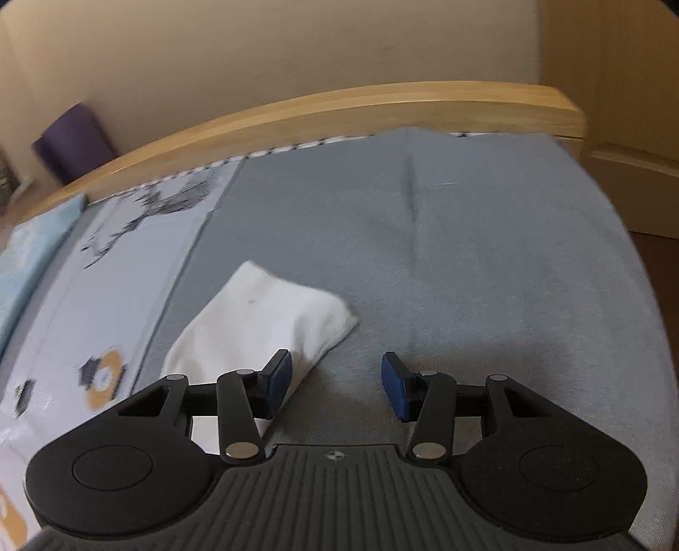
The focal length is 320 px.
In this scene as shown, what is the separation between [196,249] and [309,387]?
0.17 m

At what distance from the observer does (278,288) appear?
19.1cm

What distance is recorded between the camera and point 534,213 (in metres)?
0.18

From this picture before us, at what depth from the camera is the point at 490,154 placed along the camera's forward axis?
23.3cm

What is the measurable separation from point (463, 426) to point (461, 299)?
0.233 feet

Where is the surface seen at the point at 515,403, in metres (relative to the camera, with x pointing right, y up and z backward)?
(0.051, -0.034, -0.076)

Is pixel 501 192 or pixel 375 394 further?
pixel 501 192

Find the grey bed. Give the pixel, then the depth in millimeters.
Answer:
(488, 263), 168 millimeters

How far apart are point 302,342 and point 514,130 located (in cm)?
28.6

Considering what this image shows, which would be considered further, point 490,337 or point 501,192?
point 501,192

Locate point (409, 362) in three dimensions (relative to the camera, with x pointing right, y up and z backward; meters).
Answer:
(0.035, -0.037, -0.146)

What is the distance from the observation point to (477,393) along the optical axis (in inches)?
3.28

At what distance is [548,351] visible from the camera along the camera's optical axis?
0.418ft

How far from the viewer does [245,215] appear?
0.857 ft

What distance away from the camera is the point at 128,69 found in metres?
0.60

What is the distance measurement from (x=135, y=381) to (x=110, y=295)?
0.12 m

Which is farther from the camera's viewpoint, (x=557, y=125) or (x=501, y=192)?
(x=557, y=125)

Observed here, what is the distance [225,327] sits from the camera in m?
0.18
